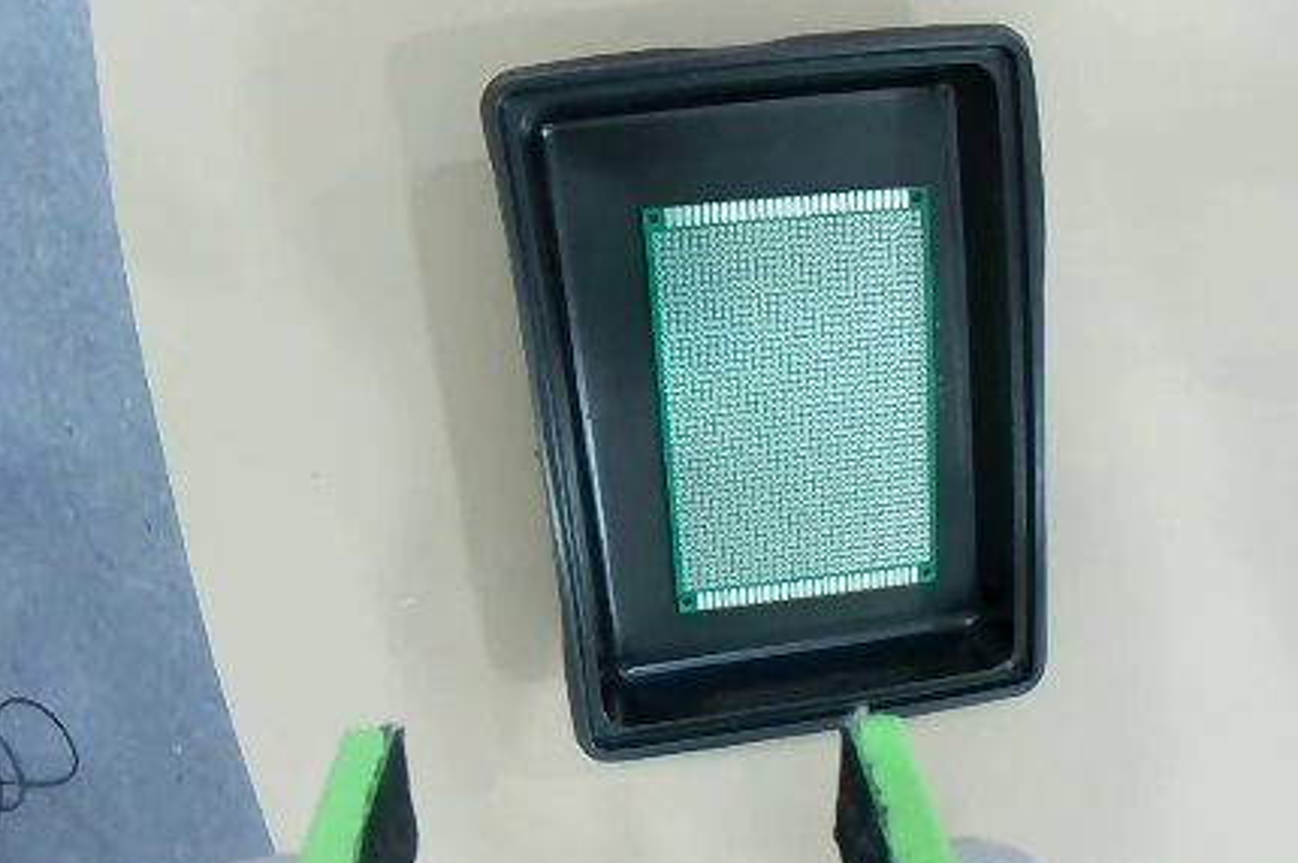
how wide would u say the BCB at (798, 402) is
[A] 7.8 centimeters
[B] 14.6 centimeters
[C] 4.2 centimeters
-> [A]
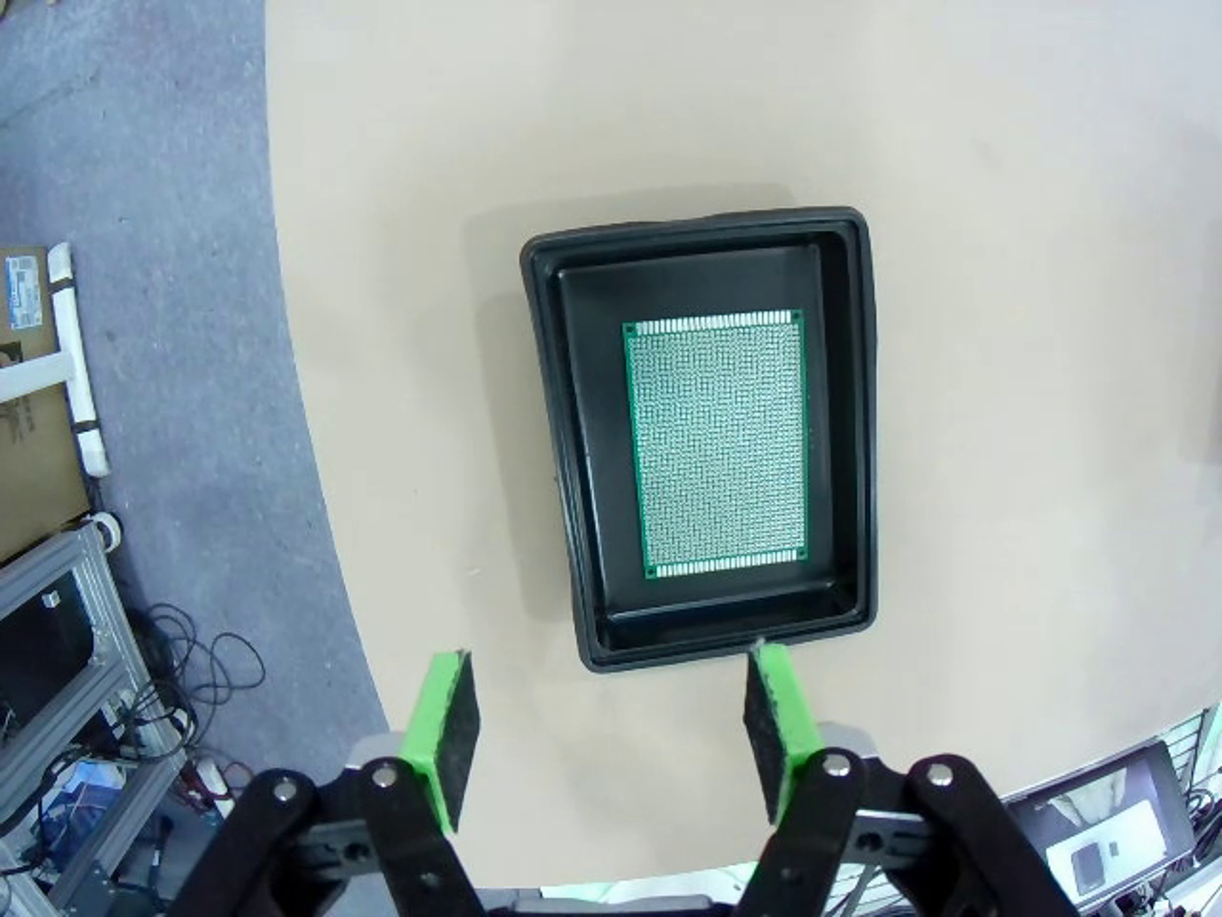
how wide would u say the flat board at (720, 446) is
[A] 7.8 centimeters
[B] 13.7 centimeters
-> [A]
